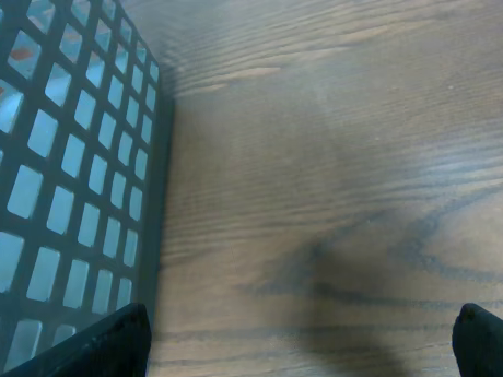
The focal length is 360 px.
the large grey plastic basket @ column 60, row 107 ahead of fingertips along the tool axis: 14 centimetres
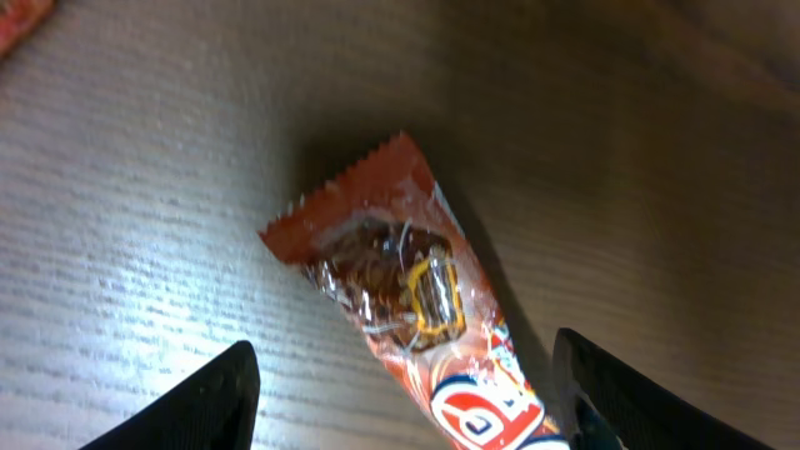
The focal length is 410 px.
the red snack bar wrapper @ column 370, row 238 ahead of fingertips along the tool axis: 3 centimetres
